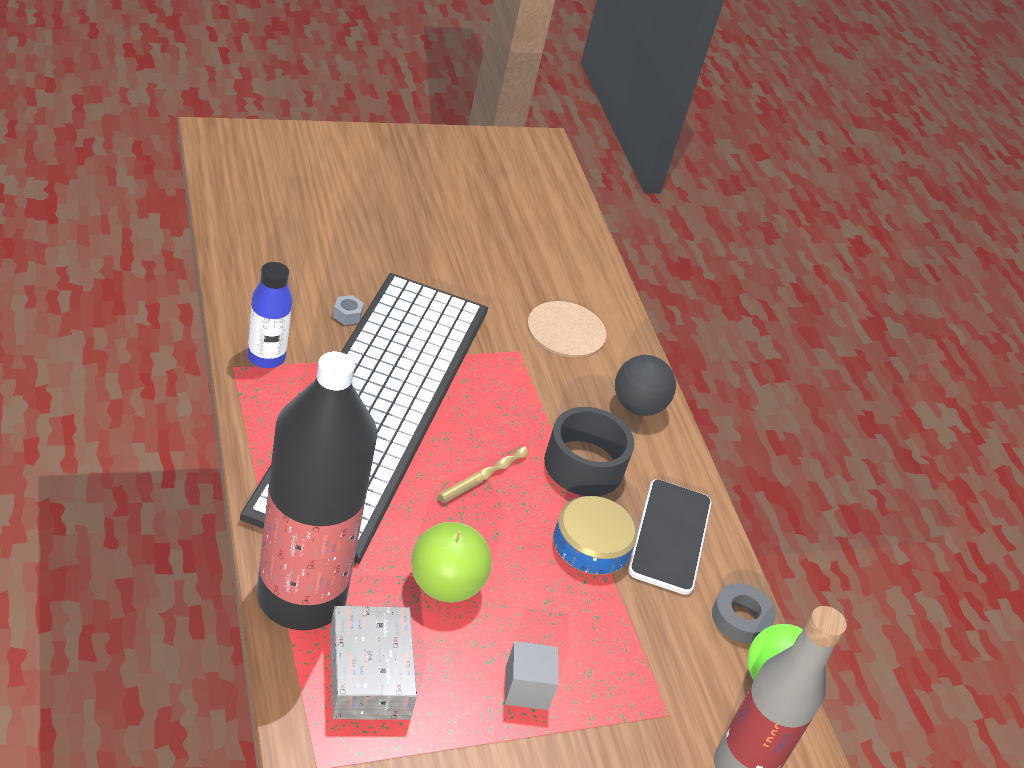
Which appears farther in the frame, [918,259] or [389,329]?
[918,259]

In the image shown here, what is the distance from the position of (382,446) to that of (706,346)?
63.32 inches

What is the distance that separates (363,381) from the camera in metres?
1.564

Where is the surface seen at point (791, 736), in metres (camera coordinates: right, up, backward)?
(0.247, -0.312, -1.229)

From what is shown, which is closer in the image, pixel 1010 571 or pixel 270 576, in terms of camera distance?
pixel 270 576

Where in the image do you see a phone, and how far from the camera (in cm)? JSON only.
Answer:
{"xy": [670, 537], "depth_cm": 149.7}

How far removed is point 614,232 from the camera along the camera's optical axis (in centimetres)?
323.3

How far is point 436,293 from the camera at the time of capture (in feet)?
5.589

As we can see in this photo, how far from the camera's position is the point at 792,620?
2.490 meters

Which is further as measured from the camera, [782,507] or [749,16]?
[749,16]

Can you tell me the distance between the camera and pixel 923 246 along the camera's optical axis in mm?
3445

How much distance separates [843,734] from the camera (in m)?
2.332

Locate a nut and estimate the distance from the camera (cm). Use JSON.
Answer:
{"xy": [345, 307], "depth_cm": 166.9}

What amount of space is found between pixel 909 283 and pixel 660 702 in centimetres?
219.7

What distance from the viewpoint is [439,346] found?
5.358 ft

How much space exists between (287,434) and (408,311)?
0.515 m

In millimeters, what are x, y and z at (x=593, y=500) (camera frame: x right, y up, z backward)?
(87, -124, -1476)

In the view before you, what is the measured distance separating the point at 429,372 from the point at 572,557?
29.7 cm

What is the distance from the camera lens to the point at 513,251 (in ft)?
5.966
